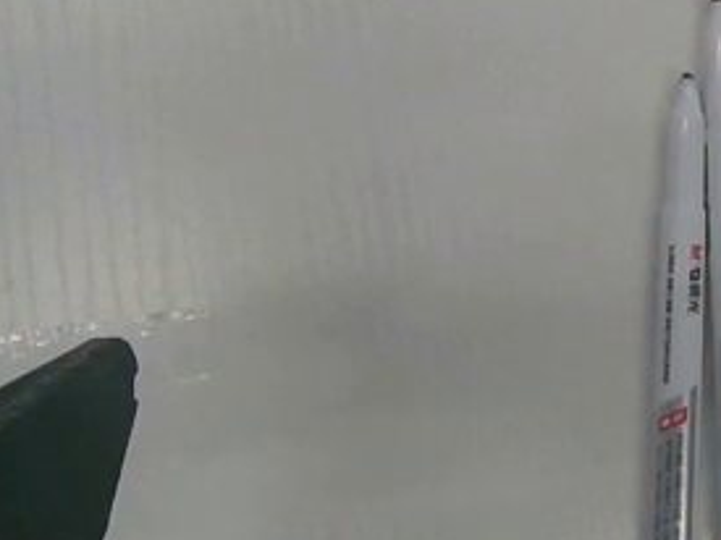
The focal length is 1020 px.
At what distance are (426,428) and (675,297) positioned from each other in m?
0.063

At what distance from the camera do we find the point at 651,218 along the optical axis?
0.226 m

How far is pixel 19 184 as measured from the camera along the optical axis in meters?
0.231

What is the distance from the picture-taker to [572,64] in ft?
0.740

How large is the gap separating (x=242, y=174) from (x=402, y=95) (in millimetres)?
39

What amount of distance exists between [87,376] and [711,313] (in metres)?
0.148

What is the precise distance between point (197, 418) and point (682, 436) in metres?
0.107

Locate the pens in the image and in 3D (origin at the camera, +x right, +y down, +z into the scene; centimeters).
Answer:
(682, 360), at (7.3, 2.1, 22.6)

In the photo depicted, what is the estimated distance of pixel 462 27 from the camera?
0.226 metres

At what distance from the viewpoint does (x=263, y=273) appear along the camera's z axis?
229 millimetres

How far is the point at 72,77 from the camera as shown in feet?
0.754

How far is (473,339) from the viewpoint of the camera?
22.8 cm

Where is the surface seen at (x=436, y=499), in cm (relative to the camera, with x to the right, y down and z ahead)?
(1.7, 5.0, 22.9)

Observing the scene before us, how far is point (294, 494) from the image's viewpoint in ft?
0.755

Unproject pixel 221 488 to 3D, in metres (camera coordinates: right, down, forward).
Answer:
(-0.029, 0.047, 0.231)
